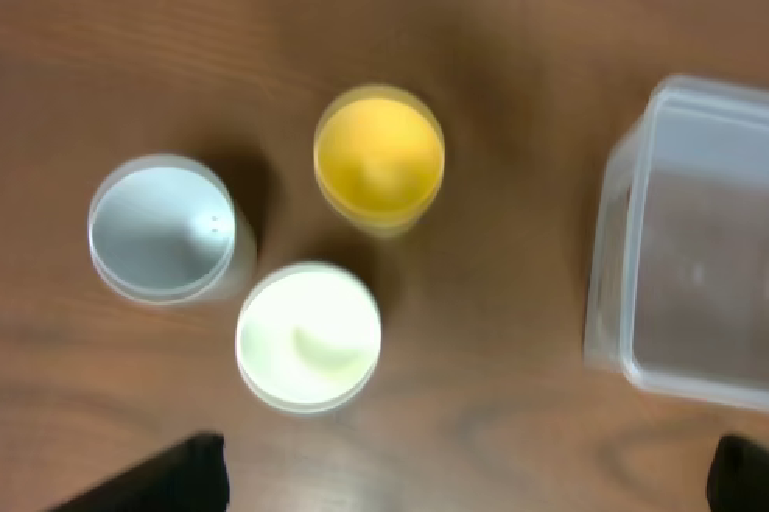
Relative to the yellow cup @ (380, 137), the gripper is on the right.
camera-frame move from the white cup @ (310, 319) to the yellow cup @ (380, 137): 5.0 centimeters to the right, 12.1 centimeters up and 1.1 centimeters back
